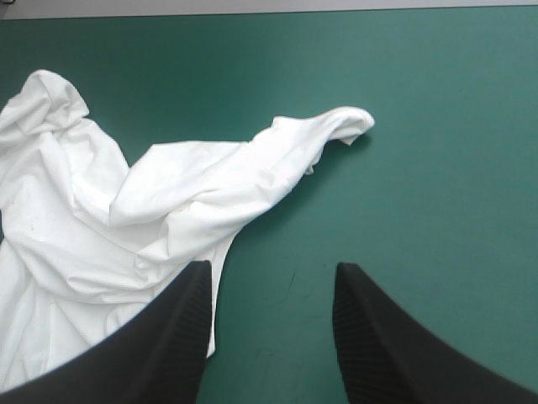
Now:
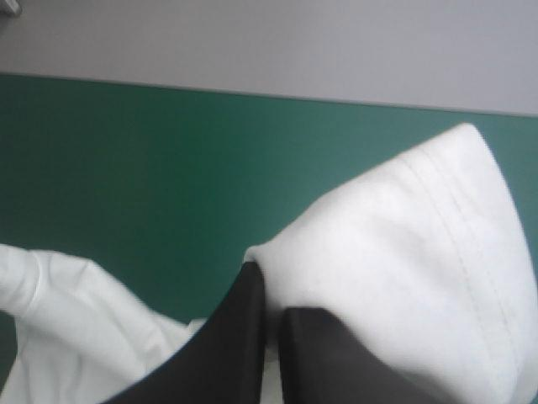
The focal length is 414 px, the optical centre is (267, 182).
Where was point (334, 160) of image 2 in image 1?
[309, 56]
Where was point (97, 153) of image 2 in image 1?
[102, 72]
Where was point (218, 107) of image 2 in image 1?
[205, 25]
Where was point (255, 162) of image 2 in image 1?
[240, 64]
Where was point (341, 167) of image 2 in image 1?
[315, 60]
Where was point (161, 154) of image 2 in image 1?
[158, 67]
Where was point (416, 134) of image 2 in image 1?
[379, 27]
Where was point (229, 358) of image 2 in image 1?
on the gripper
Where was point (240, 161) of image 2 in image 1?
[227, 65]
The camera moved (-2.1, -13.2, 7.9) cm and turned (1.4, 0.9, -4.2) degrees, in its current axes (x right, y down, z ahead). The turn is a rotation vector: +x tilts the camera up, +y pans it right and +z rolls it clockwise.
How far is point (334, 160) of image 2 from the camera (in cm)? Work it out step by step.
Same point in image 1: (309, 56)
Lens distortion: small
With the camera's turn undone = (309, 56) rotated by (-1.4, -0.9, 4.2) degrees = (311, 70)
Disparity in y = 70 − 160 = -90 px
Pixels from centre = 70 − 182 = -112 px
Depth = (focal length × move down − pixels from centre × move ahead) / disparity = (414 × (-13.2) − (-112) × 7.9) / (-90) = (-5464.8 − (-884.8)) / (-90) = -4580 / (-90) = 50.9 cm
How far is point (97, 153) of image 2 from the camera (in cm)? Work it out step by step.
Same point in image 1: (102, 72)
Lens distortion: small
With the camera's turn undone = (102, 72) rotated by (-1.4, -0.9, 4.2) degrees = (104, 70)
Disparity in y = 70 − 153 = -83 px
Pixels from centre = 70 − 182 = -112 px
Depth = (focal length × move down − pixels from centre × move ahead) / disparity = (414 × (-13.2) − (-112) × 7.9) / (-83) = (-5464.8 − (-884.8)) / (-83) = -4580 / (-83) = 55.2 cm
